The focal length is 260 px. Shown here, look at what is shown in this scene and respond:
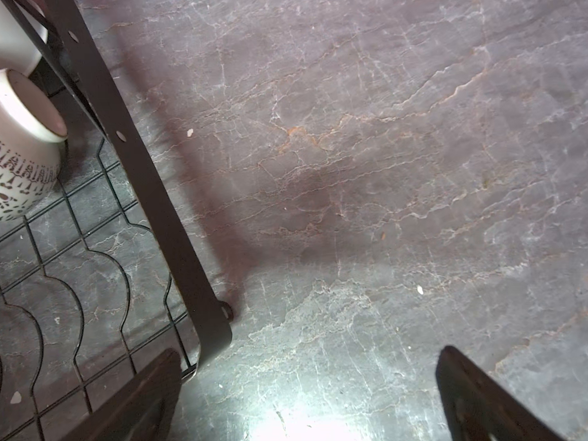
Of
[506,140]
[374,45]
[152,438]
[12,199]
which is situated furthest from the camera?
[374,45]

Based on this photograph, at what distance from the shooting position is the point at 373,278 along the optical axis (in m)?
0.205

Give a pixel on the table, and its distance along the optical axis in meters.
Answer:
[422,167], 0.215 meters

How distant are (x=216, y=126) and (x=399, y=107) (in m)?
0.164

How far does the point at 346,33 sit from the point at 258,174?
152 millimetres

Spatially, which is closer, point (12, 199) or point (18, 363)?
point (12, 199)

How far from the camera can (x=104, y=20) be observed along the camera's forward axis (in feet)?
0.910

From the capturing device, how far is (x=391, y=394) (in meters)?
0.191

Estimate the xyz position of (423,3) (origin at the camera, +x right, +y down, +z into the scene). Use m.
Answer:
(0.123, -0.193, 0.240)

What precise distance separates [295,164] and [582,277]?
0.765 ft

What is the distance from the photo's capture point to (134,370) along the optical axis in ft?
0.702

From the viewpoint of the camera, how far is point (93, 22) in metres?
0.278

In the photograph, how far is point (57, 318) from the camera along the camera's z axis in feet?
0.748

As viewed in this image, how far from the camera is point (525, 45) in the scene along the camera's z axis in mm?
222

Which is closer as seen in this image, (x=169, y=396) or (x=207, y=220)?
(x=169, y=396)

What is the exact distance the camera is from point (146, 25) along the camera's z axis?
27.1cm

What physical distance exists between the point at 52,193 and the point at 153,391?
0.249 meters

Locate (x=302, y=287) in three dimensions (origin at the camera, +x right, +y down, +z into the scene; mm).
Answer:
(7, 49, 210)
